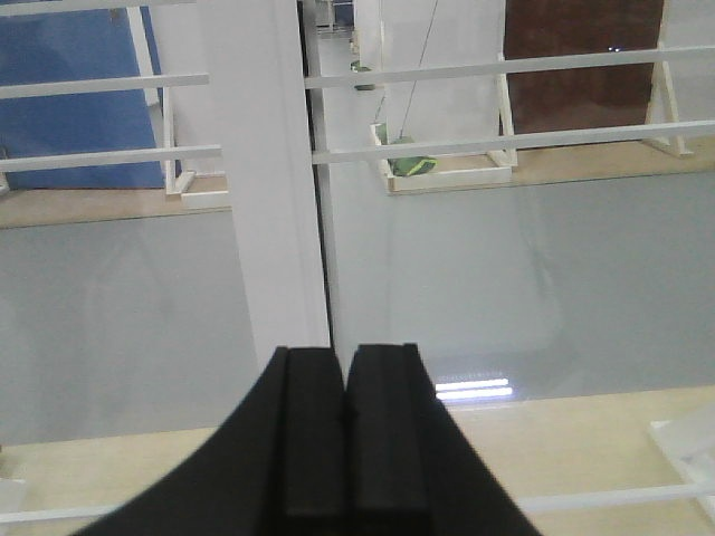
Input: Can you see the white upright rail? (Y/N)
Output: Y.
